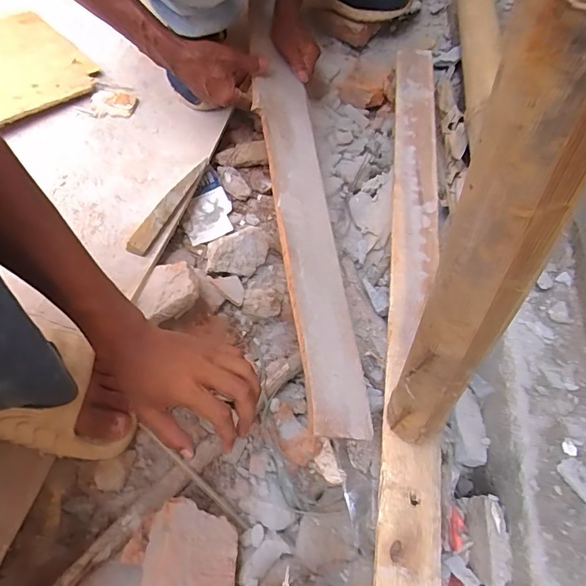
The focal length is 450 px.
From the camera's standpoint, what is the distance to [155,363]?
15.30 inches

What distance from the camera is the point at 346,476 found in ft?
1.639

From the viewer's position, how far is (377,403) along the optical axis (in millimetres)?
527

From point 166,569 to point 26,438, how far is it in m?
0.193

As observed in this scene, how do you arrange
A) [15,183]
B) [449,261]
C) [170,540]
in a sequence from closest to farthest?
[449,261]
[15,183]
[170,540]

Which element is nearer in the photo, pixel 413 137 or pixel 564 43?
pixel 564 43

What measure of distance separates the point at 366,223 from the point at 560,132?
502mm

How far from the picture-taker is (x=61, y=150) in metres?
0.663

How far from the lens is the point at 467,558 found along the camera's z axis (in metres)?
0.461

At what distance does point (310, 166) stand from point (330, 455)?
37.0cm

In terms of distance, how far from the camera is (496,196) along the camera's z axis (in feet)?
0.628

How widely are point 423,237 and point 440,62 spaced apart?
0.390 m

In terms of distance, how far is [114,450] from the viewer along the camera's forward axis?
18.48 inches

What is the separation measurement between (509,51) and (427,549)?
1.322 ft

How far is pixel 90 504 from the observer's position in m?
0.487

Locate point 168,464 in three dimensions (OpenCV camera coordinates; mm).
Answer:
(-138, 191, 498)

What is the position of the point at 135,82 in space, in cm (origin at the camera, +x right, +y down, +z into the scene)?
(-26.2, -35.1, 74.6)

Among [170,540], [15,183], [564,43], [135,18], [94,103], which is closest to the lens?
[564,43]

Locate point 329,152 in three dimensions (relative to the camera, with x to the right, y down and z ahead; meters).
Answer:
(0.060, -0.230, 0.735)

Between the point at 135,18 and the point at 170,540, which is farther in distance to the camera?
the point at 135,18

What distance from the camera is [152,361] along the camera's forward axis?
389 mm

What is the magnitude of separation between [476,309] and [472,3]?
676mm

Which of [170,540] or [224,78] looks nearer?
[170,540]
